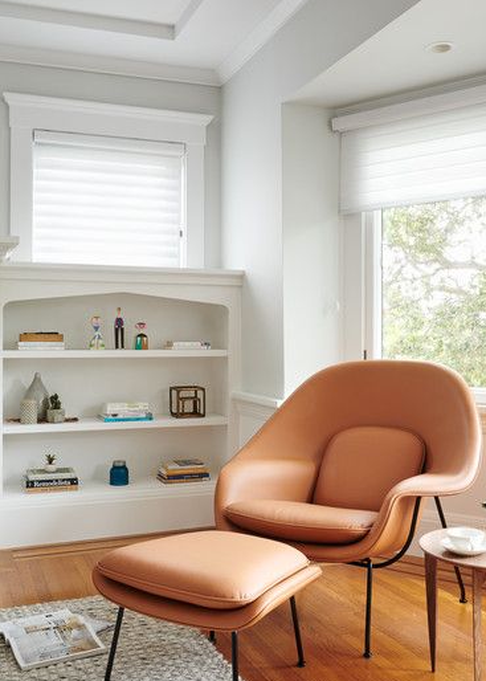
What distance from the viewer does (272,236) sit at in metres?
3.90

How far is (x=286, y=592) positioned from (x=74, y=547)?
6.43ft

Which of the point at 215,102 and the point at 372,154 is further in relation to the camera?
the point at 215,102

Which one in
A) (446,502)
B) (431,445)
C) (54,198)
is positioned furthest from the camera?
(54,198)

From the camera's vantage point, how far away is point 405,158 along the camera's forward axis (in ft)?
12.0

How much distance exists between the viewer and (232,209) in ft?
14.5

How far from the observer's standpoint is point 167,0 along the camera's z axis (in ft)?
12.2

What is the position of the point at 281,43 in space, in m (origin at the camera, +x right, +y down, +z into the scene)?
(0.19, -1.47, 3.78)

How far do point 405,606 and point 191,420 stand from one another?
1.68 meters

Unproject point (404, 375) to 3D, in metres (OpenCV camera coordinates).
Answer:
(0.64, 0.14, 3.01)

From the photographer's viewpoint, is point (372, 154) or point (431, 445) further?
point (372, 154)

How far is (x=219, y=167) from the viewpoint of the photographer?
4.58 meters

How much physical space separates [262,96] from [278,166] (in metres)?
0.45

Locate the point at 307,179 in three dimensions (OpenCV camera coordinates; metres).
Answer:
(0.33, -0.82, 3.87)

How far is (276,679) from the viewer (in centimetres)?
232

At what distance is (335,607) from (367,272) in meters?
1.72

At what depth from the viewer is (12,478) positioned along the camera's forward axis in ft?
13.4

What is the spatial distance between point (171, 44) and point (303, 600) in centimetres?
290

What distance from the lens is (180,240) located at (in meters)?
4.51

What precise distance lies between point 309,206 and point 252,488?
1.61 m

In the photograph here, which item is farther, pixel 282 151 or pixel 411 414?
pixel 282 151

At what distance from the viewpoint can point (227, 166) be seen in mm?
4512

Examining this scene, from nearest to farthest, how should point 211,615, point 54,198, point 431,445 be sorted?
point 211,615 → point 431,445 → point 54,198
